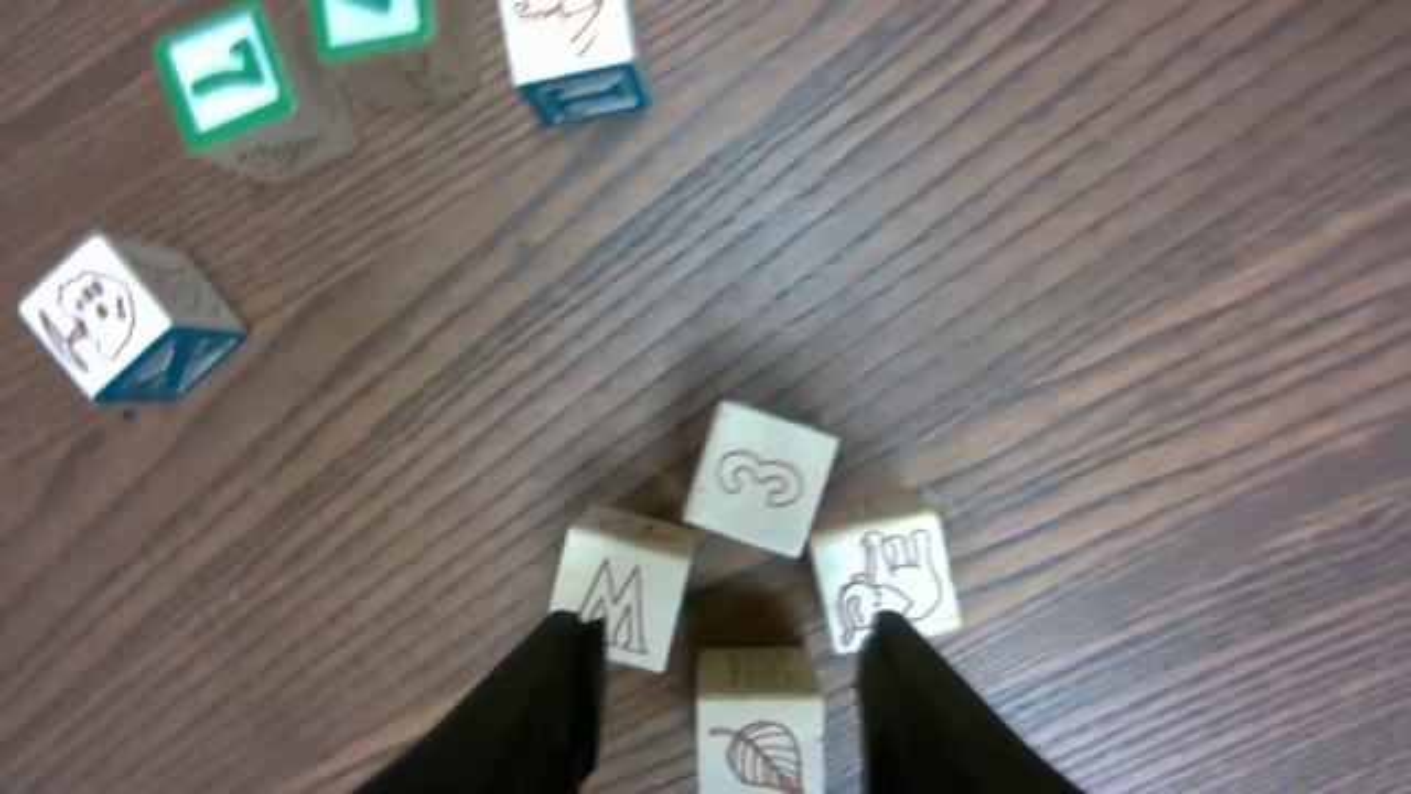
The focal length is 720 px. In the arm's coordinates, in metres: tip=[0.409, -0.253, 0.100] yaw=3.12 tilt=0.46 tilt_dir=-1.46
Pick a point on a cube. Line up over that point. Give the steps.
Cube: pixel (135, 323)
Spot straight below the gripper: (723, 542)
Error right in the picture ≈ -0.146 m
Error up in the picture ≈ 0.051 m
Picture right, in the arm's axes = (cos(yaw), sin(yaw)) = (cos(3.12), sin(3.12)) = (-1.000, 0.022)
Picture up, in the arm's axes = (-sin(yaw), cos(yaw)) = (-0.022, -1.000)
Move = error right × picture right + error up × picture up = -0.146 × (-1.000, 0.022) + 0.051 × (-0.022, -1.000) = (0.145, -0.054) m
Goal = tip + move = (0.409, -0.253) + (0.145, -0.054) = (0.554, -0.307) m
Distance to move = √(0.145² + (-0.054)²) = 0.155 m
Lined up already (within 0.02 m)? 0.155 ≥ 0.02, so no
